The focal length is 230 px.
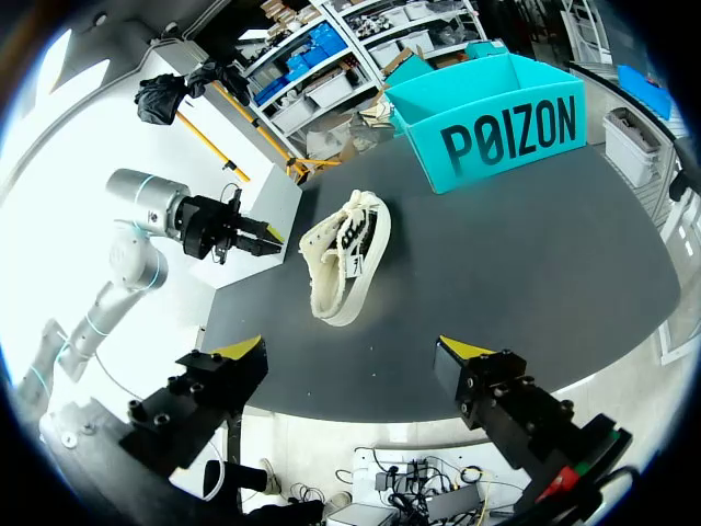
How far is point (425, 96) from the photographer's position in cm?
46.8

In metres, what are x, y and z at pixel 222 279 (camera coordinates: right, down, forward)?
(-0.417, 0.062, 0.662)

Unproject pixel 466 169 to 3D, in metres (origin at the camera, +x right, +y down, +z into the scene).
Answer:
(0.204, -0.164, 0.353)

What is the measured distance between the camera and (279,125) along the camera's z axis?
2.03 meters

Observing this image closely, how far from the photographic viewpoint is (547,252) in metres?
0.24

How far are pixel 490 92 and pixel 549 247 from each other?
0.47m

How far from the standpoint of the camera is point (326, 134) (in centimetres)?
223.9

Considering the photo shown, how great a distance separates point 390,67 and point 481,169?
5.867ft

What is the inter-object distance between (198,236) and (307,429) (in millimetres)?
1229

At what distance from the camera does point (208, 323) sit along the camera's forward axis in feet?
2.13

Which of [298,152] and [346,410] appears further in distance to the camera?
[298,152]

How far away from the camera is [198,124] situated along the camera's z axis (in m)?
1.53

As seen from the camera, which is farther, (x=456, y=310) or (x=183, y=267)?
(x=183, y=267)

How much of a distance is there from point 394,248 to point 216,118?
2.27 meters

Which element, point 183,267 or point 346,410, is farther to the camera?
point 183,267

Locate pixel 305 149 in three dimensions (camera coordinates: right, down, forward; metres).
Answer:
(-0.565, -1.342, 2.513)

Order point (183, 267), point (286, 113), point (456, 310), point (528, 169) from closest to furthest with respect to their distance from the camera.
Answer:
point (456, 310) → point (528, 169) → point (183, 267) → point (286, 113)

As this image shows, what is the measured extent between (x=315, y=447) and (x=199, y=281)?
130.5 centimetres

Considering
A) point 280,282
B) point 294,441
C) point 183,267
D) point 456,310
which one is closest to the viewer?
point 456,310

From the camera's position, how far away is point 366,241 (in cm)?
38.6

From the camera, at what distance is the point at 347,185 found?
23.45 inches

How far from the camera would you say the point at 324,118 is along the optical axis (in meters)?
2.23

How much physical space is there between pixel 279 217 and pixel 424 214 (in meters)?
0.39
